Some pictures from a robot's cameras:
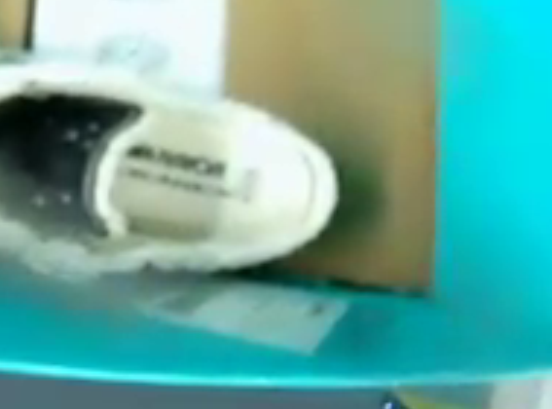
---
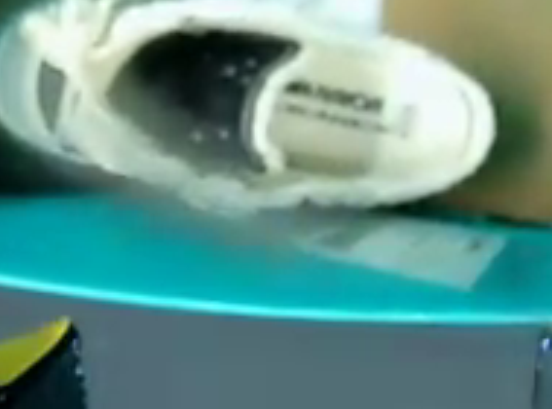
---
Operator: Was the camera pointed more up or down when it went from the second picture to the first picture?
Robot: Up.
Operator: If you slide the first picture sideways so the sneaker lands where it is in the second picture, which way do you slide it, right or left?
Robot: Right.
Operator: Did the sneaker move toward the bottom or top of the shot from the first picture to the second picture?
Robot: Top.
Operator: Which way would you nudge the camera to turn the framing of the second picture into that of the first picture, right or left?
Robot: Right.
